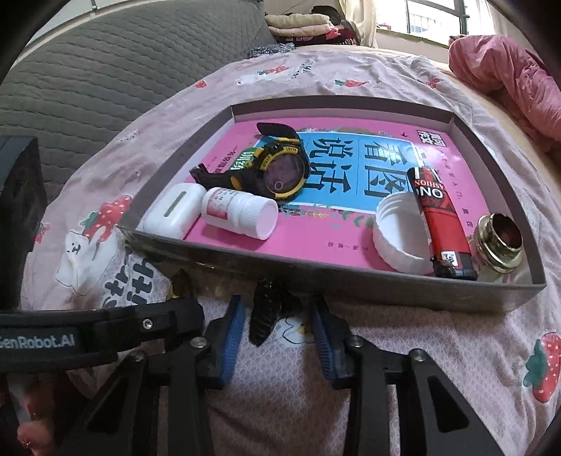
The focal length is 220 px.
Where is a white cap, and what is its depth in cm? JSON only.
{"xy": [259, 214], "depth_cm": 12.0}
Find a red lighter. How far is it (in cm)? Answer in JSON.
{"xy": [451, 259], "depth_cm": 7.2}
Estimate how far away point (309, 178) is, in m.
0.163
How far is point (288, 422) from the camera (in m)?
0.079
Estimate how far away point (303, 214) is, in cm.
14.3
